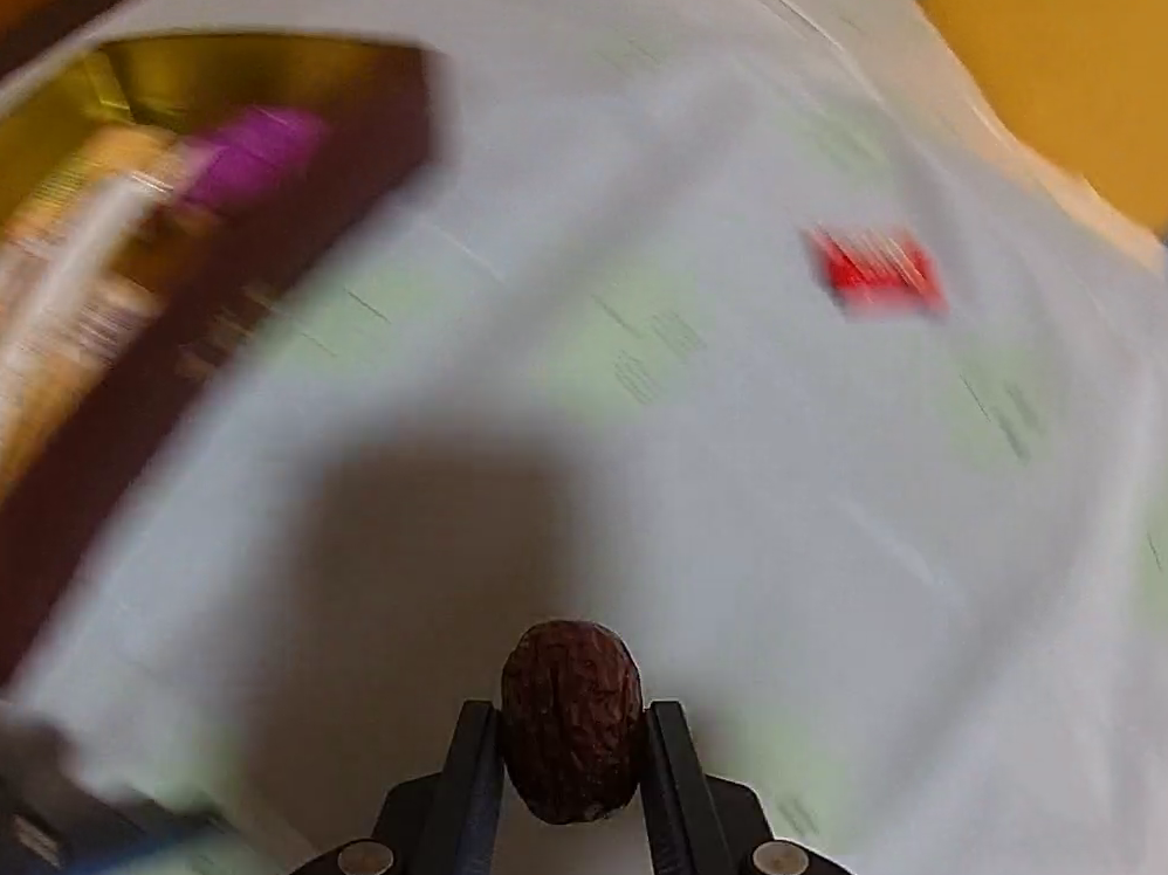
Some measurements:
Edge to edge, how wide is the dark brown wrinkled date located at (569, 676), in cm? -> My estimate is 2.1 cm.
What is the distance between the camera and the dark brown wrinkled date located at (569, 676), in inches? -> 4.2 in.
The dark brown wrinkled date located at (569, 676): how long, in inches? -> It's 1.2 in long.
